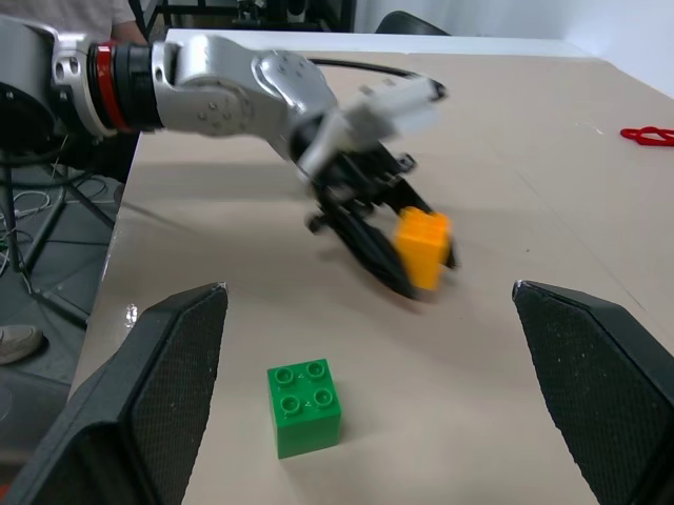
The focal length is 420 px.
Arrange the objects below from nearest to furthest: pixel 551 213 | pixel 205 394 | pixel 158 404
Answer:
1. pixel 158 404
2. pixel 205 394
3. pixel 551 213

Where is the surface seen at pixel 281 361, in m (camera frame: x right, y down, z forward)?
(-0.029, 0.065, 0.247)

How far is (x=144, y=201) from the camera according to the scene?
350 millimetres

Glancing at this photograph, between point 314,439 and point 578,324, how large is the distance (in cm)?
15.8

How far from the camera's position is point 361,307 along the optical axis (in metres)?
0.28

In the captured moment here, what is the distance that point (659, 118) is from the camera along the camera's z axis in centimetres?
57.3

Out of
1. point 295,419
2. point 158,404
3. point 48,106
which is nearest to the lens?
point 158,404

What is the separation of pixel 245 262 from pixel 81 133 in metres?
0.14

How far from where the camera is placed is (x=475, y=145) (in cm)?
46.8

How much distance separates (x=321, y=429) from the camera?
198 millimetres

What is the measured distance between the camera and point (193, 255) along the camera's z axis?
1.013ft

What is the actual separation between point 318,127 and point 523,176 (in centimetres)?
26.4

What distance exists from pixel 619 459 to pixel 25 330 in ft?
3.82

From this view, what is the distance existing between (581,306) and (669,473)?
0.03 m

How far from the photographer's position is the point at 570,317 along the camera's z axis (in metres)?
0.08

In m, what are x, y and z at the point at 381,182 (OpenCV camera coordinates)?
(0.034, -0.046, 0.275)

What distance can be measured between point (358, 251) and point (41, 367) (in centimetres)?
97.4

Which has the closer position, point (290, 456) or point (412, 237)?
point (290, 456)

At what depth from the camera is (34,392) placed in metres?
0.37

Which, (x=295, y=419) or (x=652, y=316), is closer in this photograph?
(x=295, y=419)

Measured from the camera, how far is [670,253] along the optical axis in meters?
0.35

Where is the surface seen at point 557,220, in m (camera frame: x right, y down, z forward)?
(0.207, -0.029, 0.374)

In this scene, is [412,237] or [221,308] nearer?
[221,308]
